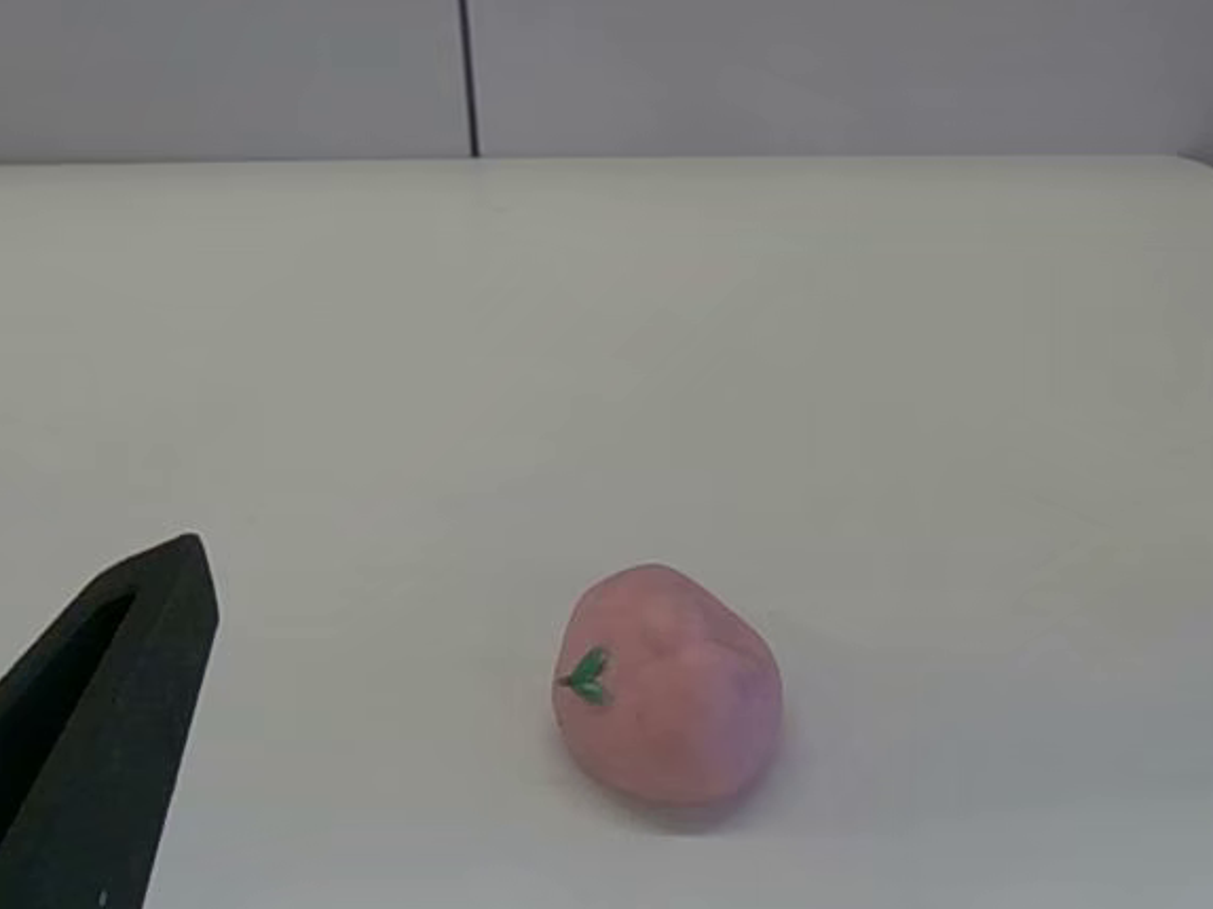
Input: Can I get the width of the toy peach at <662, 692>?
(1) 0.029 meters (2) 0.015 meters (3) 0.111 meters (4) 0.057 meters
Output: 4
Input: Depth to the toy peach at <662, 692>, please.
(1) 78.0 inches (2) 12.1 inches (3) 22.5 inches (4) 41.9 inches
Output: 2
